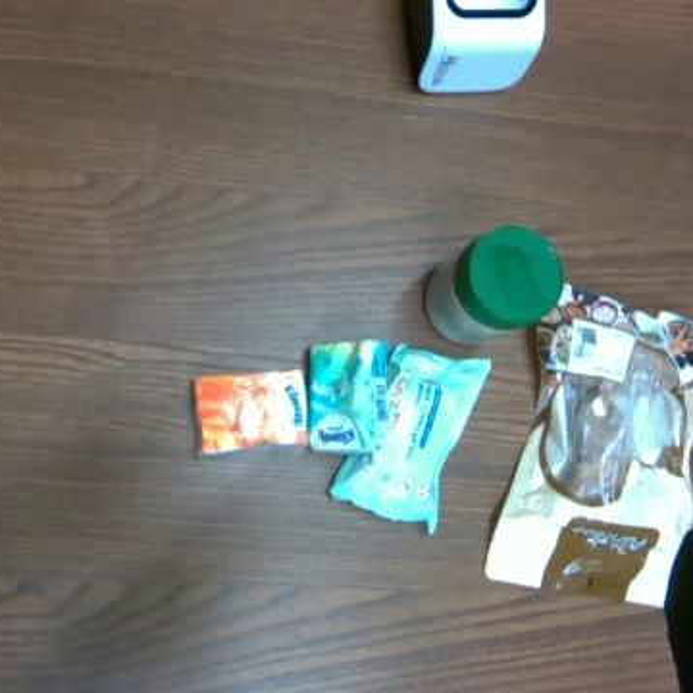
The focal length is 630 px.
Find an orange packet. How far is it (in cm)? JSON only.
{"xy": [249, 405], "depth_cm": 41.6}
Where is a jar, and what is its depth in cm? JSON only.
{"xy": [493, 289], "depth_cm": 39.7}
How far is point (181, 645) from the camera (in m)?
0.414
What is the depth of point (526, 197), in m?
0.506
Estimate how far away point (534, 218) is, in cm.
50.4
